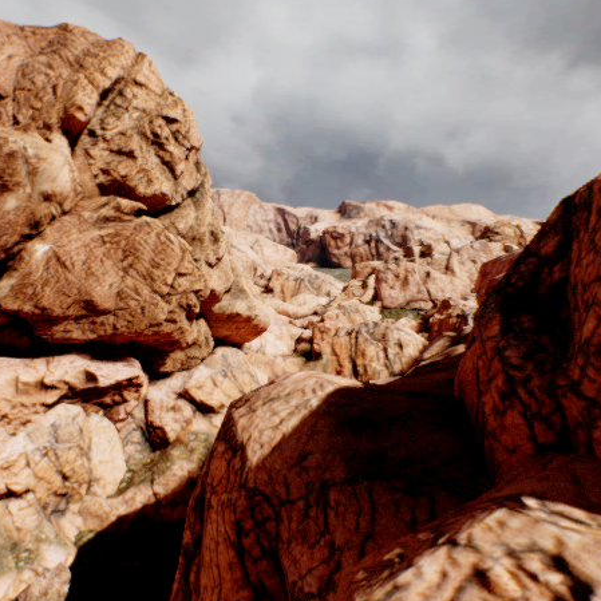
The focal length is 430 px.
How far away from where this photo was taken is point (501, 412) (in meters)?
10.6

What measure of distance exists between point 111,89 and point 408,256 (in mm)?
44180

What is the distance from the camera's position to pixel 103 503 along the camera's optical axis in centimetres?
2817

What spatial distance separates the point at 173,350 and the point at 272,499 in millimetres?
25923

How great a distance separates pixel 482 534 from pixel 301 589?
6.30m

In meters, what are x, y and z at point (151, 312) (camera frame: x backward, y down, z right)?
(-29.51, 0.83, -10.33)

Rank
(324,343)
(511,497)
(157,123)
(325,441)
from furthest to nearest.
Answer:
(324,343), (157,123), (325,441), (511,497)

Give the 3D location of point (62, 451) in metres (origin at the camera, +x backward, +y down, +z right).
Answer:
(-26.52, 9.41, -14.85)

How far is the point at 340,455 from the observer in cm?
1291

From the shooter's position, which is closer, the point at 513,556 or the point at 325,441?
the point at 513,556

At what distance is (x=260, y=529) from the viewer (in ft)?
42.3

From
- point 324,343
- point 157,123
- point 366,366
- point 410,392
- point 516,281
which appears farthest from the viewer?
point 324,343

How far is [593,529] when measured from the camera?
570 centimetres

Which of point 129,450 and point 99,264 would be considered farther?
point 129,450

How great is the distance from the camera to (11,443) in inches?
981

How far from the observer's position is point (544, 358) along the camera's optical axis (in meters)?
10.3

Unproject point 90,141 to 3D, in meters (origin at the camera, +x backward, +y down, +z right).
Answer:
(-30.72, -11.62, -15.34)

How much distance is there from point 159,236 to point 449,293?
132 feet

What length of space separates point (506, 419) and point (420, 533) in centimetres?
428

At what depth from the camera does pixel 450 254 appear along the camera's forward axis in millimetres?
60480

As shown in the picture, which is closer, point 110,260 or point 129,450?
point 110,260

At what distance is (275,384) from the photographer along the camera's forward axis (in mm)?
19800

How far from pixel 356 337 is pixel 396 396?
2885 centimetres
